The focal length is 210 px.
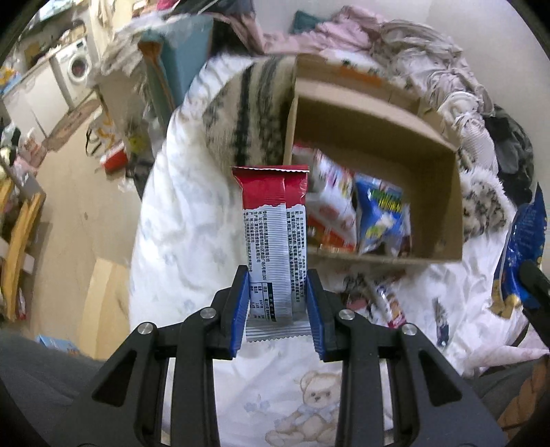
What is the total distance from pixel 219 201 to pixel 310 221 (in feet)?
0.539

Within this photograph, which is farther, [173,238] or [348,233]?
[173,238]

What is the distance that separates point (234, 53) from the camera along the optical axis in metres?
0.687

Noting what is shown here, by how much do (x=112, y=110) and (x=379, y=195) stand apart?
950mm

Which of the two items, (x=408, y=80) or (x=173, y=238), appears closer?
(x=173, y=238)

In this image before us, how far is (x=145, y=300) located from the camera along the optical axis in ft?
0.764

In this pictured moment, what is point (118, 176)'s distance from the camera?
87.3 centimetres

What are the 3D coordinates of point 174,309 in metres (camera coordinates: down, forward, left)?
(0.114, 0.233, 0.130)

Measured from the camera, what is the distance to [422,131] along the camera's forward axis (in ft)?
0.788

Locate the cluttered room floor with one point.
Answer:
(79, 193)

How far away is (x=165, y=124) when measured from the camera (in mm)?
472

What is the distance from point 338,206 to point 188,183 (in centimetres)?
24.7

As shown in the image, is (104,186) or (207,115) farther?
(104,186)

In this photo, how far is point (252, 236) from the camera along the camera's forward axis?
11.3cm

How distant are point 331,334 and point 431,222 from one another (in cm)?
34.8

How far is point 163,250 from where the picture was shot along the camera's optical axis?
270mm

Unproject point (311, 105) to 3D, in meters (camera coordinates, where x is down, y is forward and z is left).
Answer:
(-0.145, 0.237, -0.045)

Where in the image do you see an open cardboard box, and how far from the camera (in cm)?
[447,199], 26.7 cm

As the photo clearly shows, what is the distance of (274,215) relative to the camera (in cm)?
11.2
